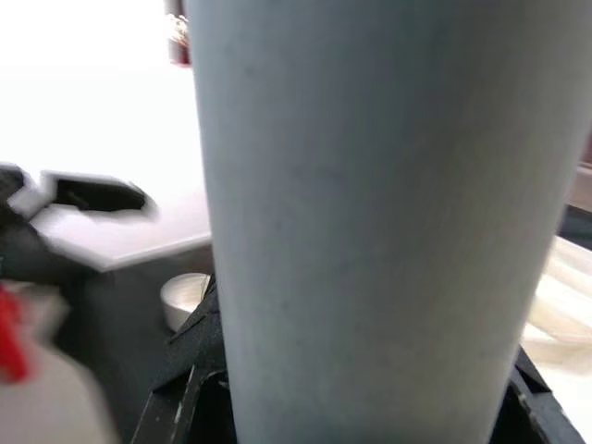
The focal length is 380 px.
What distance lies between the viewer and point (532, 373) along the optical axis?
0.07 metres

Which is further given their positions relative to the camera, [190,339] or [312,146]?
[190,339]

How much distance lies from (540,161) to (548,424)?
0.04 m

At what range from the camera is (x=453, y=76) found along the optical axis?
0.04 metres

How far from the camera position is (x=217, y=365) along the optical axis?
62mm

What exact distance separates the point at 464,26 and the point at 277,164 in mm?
26

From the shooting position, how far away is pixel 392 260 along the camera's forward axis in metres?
0.05

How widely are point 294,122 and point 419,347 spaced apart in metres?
0.04

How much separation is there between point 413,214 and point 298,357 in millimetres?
27

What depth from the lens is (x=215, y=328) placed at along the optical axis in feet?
0.23

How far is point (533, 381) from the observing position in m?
0.07

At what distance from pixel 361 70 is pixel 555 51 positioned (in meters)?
0.02

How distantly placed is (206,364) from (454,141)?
2.01 inches

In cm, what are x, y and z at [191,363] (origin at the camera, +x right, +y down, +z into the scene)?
(-1.8, 2.4, 6.4)

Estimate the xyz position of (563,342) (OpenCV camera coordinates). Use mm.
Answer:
(260, 118, 363)

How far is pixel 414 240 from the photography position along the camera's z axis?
0.158ft

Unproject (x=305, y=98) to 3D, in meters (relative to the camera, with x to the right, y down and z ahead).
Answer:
(0.001, -0.015, 0.045)

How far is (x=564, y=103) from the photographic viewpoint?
0.150ft

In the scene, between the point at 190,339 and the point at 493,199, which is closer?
the point at 493,199

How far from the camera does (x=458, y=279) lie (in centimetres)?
5.0
